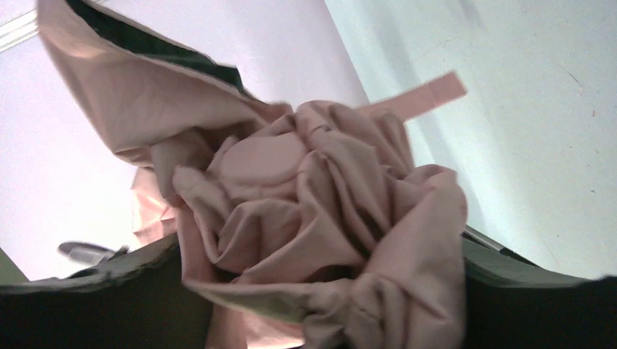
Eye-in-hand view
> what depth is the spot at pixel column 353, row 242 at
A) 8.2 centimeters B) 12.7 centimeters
A) 8.2 centimeters
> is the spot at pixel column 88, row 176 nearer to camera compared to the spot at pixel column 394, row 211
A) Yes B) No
B) No
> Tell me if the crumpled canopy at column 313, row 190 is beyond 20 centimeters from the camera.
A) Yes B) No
B) No
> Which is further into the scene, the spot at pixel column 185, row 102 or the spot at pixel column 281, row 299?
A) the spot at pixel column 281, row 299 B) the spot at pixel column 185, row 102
B) the spot at pixel column 185, row 102
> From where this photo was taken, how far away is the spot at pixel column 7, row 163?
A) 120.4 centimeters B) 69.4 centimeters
B) 69.4 centimeters
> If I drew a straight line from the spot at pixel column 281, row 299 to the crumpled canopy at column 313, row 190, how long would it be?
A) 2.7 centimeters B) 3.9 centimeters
A) 2.7 centimeters
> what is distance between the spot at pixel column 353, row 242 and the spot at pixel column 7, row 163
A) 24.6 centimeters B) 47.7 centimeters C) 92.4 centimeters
C) 92.4 centimeters
